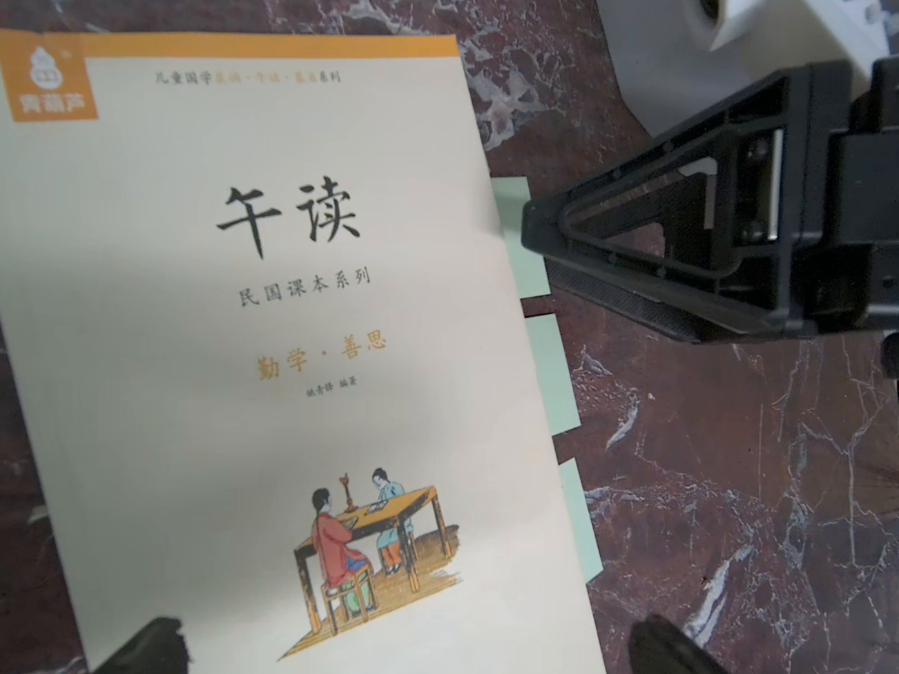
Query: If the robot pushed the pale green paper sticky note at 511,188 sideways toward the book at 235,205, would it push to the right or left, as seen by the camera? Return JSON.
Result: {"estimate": "left"}
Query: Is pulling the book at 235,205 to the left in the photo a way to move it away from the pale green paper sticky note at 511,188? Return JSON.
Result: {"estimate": "yes"}
